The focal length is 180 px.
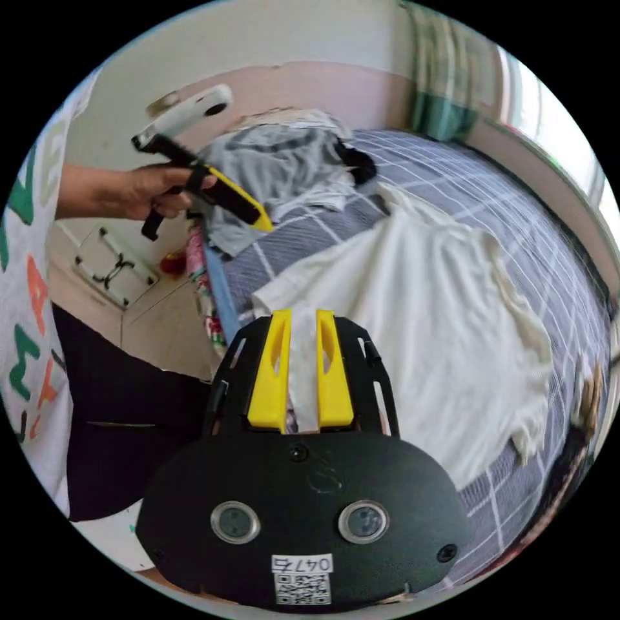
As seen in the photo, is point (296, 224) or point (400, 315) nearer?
point (400, 315)

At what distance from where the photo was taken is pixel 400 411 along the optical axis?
0.23 m

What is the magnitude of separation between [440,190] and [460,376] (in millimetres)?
623

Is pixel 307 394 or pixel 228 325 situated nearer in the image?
pixel 307 394

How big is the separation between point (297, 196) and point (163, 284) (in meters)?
1.30

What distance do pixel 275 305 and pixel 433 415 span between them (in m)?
0.33

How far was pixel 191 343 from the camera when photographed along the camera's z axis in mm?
912

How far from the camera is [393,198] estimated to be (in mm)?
410

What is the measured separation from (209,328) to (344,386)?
0.35 meters

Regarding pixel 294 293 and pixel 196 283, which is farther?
pixel 196 283

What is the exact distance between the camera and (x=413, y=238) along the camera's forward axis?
36.6cm

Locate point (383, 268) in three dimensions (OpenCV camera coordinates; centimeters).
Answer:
(14.4, -8.9, 33.9)

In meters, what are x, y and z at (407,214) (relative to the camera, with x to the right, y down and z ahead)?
(0.253, -0.261, 0.395)

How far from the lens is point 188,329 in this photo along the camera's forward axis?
0.95 m

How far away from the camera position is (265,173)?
393 millimetres

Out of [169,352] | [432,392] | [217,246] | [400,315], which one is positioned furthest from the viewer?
[169,352]

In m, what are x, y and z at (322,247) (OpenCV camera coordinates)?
(0.023, -0.142, 0.377)

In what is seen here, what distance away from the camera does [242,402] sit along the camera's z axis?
0.207ft

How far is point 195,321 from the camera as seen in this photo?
0.97 meters

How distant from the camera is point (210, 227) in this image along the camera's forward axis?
1.328 ft

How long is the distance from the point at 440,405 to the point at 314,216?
1.608 ft

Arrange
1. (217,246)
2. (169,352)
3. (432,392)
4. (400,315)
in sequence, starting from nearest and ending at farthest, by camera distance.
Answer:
(432,392) < (400,315) < (217,246) < (169,352)

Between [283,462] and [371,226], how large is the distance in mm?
464
